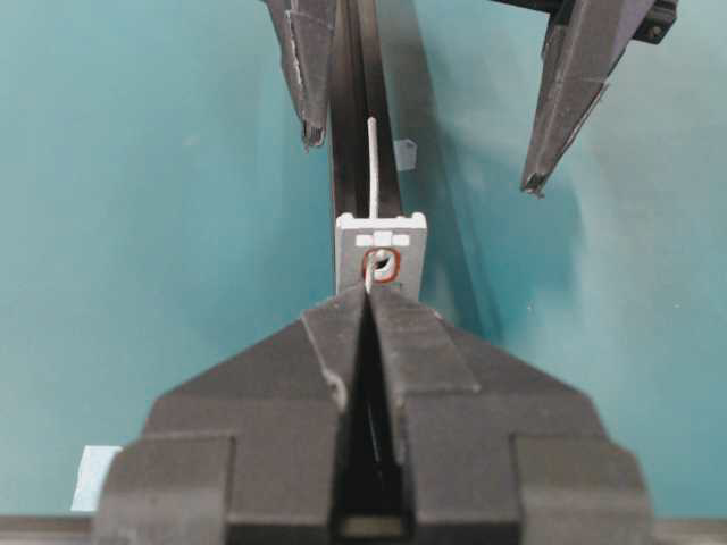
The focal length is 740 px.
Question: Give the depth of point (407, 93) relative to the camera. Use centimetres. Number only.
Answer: 29.6

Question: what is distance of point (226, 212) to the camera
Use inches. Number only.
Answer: 9.6

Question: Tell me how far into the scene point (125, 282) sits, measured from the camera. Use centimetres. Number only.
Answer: 22.3

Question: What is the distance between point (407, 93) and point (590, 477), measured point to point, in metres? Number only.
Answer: 0.244

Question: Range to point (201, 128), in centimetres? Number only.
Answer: 26.9

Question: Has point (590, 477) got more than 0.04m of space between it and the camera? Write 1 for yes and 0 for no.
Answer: 1

